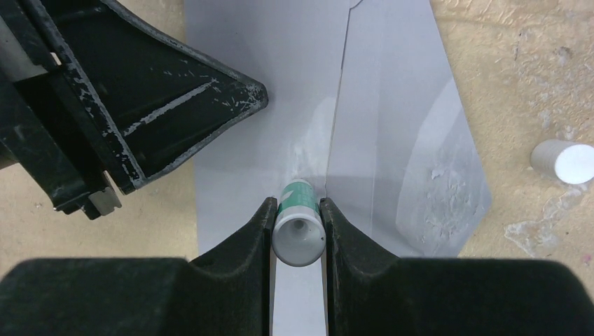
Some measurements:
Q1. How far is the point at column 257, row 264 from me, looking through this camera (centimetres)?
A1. 10 cm.

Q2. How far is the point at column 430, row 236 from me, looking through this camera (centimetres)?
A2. 17 cm.

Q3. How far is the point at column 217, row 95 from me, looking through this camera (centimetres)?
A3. 14 cm.

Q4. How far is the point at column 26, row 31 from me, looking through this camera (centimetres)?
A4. 8 cm.

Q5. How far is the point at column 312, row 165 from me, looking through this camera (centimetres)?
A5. 18 cm.

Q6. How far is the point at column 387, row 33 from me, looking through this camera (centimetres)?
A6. 16 cm.

